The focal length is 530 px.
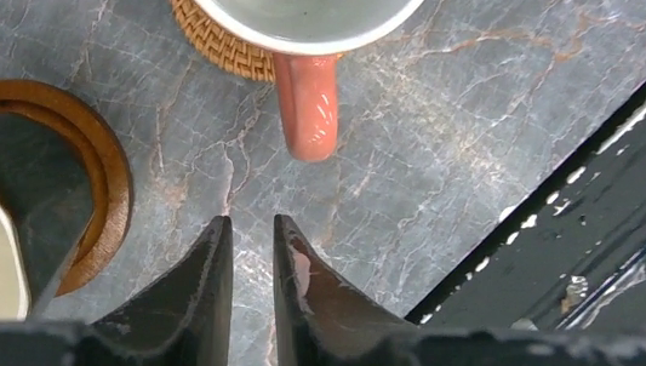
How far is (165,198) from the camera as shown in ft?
0.84

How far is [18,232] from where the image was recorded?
0.453ft

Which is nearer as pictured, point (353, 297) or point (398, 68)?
point (353, 297)

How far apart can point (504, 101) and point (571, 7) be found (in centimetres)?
5.5

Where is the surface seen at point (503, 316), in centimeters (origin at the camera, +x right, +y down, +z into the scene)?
(9.7, 7.2, 30.1)

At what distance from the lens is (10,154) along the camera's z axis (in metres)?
0.16

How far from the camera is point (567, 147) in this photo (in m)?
0.29

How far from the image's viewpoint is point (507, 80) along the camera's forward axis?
0.27m

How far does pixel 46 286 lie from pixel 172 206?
0.10m

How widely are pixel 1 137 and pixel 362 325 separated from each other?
150 mm

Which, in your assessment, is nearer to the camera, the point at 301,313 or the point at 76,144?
the point at 301,313

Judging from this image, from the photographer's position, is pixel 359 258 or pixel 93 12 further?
pixel 359 258

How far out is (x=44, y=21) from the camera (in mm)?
228

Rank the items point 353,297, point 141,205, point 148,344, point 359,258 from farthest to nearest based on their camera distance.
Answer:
point 359,258, point 141,205, point 353,297, point 148,344

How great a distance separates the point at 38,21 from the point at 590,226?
300 millimetres

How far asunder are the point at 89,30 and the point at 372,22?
154mm

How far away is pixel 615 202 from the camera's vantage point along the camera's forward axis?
297 mm

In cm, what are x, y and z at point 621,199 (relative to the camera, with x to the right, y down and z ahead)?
(15.6, 0.8, 29.7)

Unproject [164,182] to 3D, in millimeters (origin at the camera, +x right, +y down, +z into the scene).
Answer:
(-80, 0, 255)

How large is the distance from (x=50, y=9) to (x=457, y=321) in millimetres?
262

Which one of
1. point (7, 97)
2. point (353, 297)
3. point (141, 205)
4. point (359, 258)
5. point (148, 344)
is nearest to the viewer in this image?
point (148, 344)

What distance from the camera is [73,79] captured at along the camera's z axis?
0.776ft

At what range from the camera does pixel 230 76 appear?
0.25 meters
